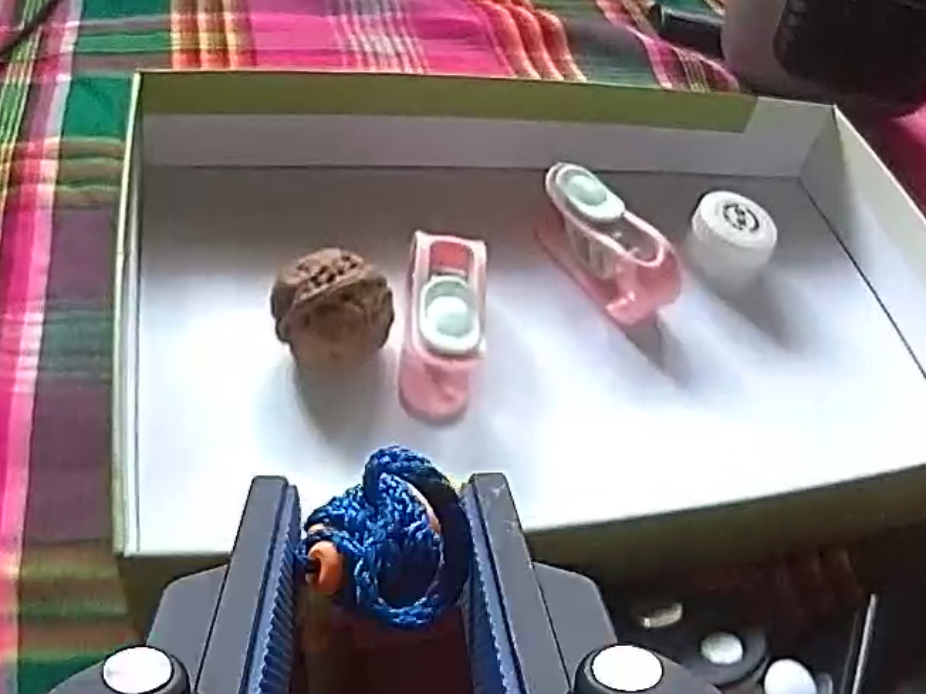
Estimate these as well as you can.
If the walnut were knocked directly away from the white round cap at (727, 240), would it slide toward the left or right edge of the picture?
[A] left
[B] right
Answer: [A]
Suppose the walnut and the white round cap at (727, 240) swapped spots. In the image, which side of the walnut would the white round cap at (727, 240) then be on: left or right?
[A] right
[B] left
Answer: [B]
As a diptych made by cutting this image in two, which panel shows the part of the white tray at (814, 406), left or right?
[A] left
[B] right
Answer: [B]
